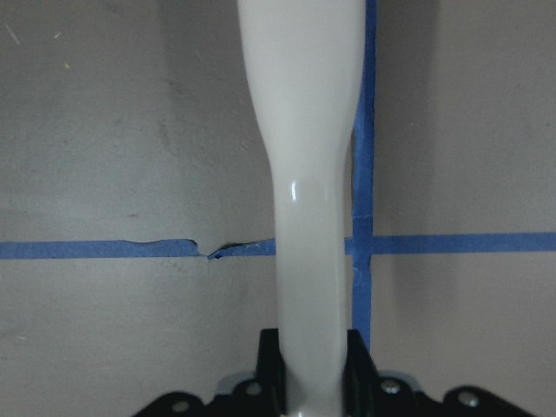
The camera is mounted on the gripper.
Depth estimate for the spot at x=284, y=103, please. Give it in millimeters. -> 126
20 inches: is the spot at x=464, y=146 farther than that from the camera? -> No.
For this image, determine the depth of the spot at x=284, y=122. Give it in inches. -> 5.0
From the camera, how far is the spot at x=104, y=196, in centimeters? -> 20.4
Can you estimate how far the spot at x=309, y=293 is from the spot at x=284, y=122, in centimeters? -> 5.6
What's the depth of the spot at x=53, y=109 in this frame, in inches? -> 7.5
